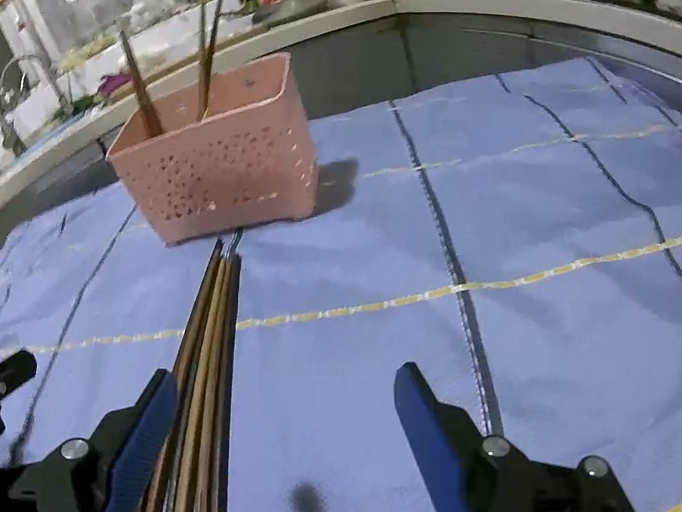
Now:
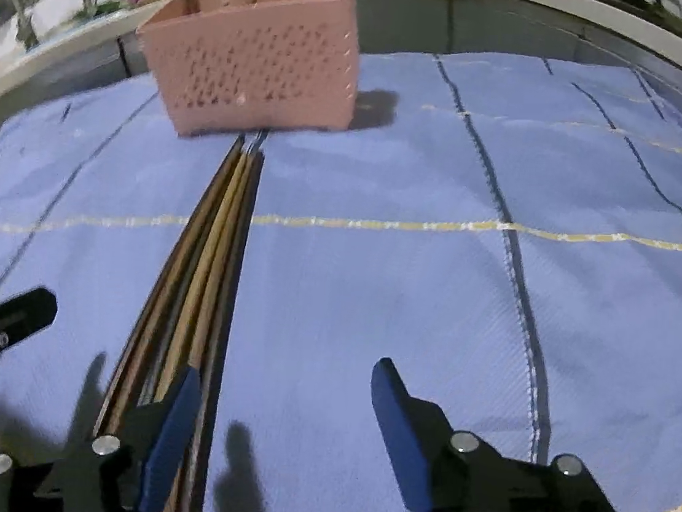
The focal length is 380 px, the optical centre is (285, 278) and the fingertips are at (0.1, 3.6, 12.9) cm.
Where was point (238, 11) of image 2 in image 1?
[188, 129]
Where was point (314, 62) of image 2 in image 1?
[266, 163]
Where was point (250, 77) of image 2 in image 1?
[214, 186]
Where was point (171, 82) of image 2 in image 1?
[147, 201]
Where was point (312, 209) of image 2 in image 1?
[287, 306]
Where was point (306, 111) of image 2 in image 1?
[271, 207]
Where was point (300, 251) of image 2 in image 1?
[279, 348]
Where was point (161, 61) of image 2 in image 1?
[135, 184]
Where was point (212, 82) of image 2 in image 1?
[182, 196]
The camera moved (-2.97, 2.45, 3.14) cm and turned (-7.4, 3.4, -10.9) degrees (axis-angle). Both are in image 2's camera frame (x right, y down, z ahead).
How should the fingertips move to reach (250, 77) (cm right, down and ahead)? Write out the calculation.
Same point in image 1: (214, 186)
Lens distortion: too large to triangulate
Depth ≈ 24.8 cm
Right of the camera ≈ -2.6 cm
Down from the camera ≈ -14.7 cm
Offset = (right, down, depth) - fingertips = (-2.6, -14.7, 24.8) - (0.1, 3.6, 12.9) = (-2.7, -18.3, 11.9) cm
Would the fingertips close on that exact spot? no
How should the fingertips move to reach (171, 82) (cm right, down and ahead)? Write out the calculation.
Same point in image 1: (147, 201)
Lens distortion: too large to triangulate
Depth ≈ 26.3 cm
Right of the camera ≈ -9.1 cm
Down from the camera ≈ -15.6 cm
Offset = (right, down, depth) - fingertips = (-9.1, -15.6, 26.3) - (0.1, 3.6, 12.9) = (-9.2, -19.2, 13.4) cm
Would the fingertips close on that exact spot? no
